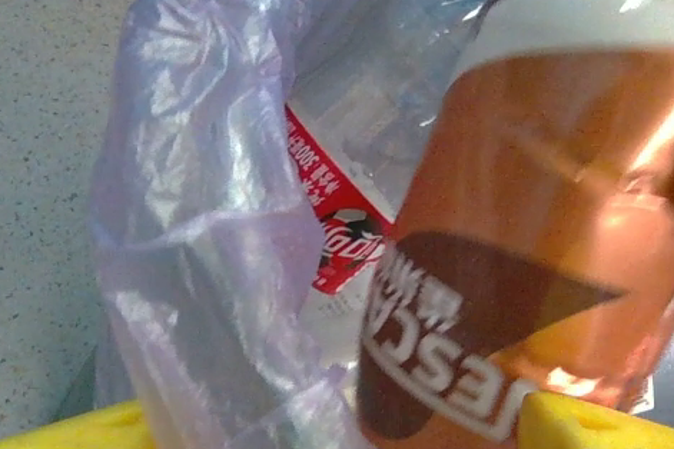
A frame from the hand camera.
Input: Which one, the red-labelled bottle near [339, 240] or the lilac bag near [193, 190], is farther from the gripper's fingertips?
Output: The red-labelled bottle
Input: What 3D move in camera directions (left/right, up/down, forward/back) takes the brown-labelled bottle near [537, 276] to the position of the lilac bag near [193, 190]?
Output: Left 4.9 centimeters, then up 1.3 centimeters, then back 1.5 centimeters
